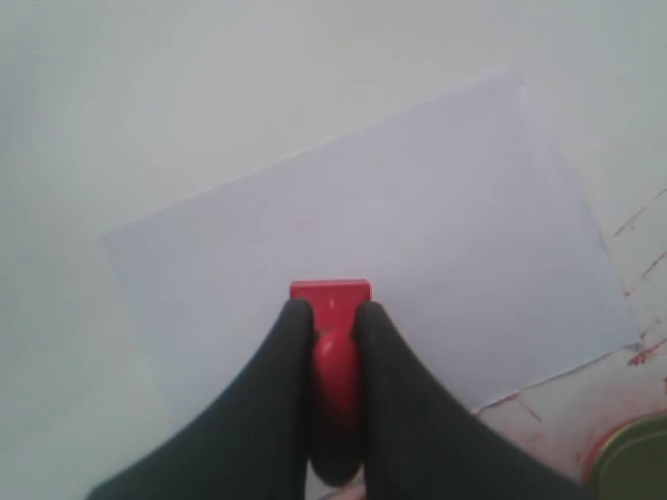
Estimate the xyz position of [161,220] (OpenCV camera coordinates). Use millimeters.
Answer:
(-56, -3, 168)

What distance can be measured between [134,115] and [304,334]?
0.341ft

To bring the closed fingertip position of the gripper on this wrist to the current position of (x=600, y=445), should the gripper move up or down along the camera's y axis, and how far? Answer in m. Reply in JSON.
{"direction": "down", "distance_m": 0.036}

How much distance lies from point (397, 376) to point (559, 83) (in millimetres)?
128

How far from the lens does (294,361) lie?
0.321 feet

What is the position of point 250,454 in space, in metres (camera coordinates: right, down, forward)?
(-0.011, 0.030, 0.069)

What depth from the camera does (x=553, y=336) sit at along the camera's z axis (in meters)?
0.167

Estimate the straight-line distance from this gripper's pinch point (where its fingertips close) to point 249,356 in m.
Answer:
0.053

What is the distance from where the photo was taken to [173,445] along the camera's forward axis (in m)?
0.073

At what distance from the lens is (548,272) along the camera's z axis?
16.8 centimetres

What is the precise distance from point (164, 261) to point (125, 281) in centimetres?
1.4

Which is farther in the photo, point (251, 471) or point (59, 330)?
point (59, 330)

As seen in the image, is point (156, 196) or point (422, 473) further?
point (156, 196)

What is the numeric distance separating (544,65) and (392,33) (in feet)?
0.169

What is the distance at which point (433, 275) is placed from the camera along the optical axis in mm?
168

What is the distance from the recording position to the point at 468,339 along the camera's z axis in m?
0.167

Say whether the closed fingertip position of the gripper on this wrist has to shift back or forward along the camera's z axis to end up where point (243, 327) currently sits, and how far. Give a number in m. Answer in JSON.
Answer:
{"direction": "forward", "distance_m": 0.046}

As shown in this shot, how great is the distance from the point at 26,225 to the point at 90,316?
36 mm

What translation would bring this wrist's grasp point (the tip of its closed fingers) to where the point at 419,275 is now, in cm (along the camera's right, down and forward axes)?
(2.9, -1.7, 4.8)

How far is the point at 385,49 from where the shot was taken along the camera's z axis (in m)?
0.172

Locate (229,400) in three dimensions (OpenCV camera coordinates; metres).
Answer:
(-0.017, 0.028, 0.085)

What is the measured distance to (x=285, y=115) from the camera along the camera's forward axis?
0.170m

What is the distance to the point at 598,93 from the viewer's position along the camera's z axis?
172 mm

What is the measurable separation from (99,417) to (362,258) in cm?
9.7

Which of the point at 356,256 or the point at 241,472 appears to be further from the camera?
the point at 356,256
